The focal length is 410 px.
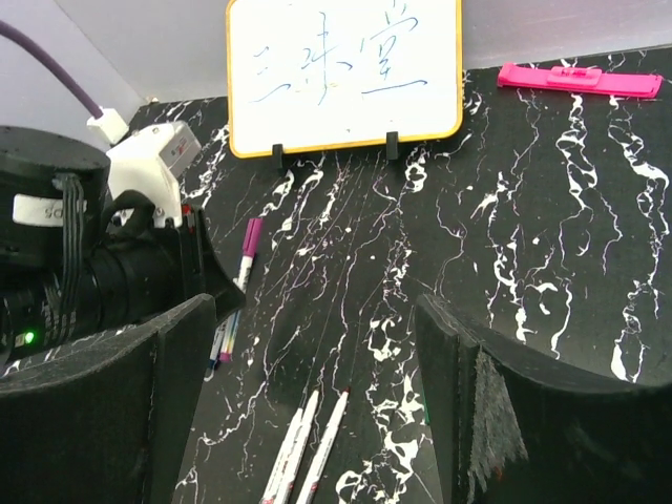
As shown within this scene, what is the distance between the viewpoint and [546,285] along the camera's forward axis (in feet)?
1.159

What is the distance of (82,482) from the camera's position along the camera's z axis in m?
0.069

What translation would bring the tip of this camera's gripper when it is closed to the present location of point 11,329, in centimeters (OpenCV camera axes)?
(-15.3, 1.9, 5.2)

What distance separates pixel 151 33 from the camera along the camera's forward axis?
0.653 meters

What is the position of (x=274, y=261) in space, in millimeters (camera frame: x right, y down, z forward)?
(-70, 7, 469)

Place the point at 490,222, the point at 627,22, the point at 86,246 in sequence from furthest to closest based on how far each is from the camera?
the point at 627,22 > the point at 490,222 > the point at 86,246

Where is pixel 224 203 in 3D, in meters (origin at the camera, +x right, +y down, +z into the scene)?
(-0.150, -0.070, 0.550)

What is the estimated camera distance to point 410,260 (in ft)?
1.346

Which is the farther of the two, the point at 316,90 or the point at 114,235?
the point at 316,90

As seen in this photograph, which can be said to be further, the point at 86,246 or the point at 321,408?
the point at 321,408

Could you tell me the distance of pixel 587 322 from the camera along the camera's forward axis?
1.072 feet

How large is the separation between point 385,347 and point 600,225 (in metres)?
0.220

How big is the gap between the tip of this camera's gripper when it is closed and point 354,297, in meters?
0.263

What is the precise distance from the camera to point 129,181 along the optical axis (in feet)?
0.922

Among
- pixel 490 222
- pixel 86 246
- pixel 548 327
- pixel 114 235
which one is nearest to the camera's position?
pixel 86 246

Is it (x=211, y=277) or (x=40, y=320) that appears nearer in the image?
(x=40, y=320)

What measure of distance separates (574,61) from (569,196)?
0.201 m

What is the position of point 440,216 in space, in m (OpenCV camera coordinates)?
(0.107, -0.040, 0.426)

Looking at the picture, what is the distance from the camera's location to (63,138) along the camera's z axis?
20.9 cm

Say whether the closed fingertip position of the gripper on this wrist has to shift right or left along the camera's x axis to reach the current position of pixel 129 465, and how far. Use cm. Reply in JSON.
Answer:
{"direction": "left", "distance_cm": 3.4}

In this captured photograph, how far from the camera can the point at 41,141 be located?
0.198 metres

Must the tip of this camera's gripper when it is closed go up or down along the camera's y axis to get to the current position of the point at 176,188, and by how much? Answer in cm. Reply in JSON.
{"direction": "up", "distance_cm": 6.4}

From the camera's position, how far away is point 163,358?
0.326ft

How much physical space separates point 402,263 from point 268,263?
15.5 centimetres

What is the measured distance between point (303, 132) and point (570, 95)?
30.4 cm

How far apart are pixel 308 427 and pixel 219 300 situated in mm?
132

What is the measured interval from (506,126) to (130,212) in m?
0.392
